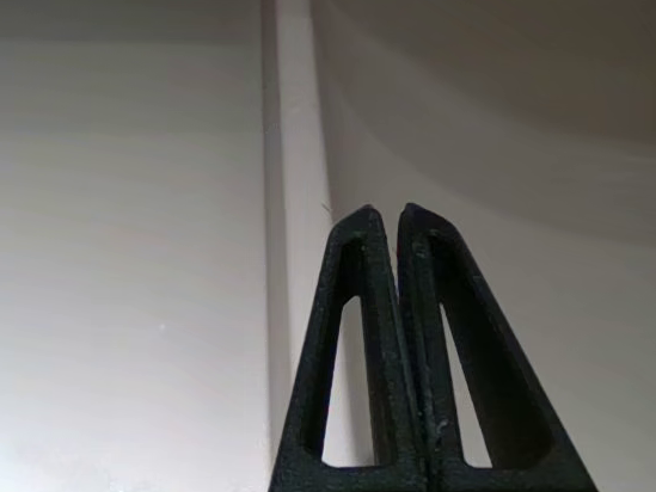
distance from the surface at <228, 274> to the surface at <28, 151>? In metres, please. Return JSON.
=> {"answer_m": 0.125}
Is the surface at <28, 151> located more distant from the camera compared to the surface at <153, 443>? Return JSON.
=> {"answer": true}
Estimate the camera's range to the surface at <13, 276>. In metres, please. Return JSON.
=> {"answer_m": 0.319}
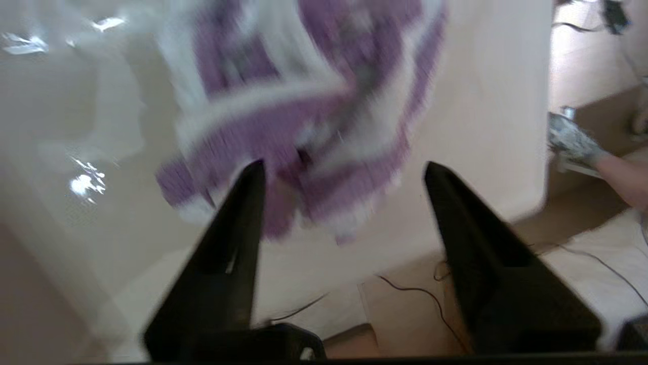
distance from the surface at <278, 256> to the surface at <408, 198>? In metres, please. Return JSON.
=> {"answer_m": 0.105}
Is the surface at <161, 235> located more distant from the camera compared to the surface at <610, 309>? Return JSON.
=> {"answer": false}
Estimate the camera's range to the surface at <408, 198>. In metres, please. Return JSON.
=> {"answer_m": 0.244}
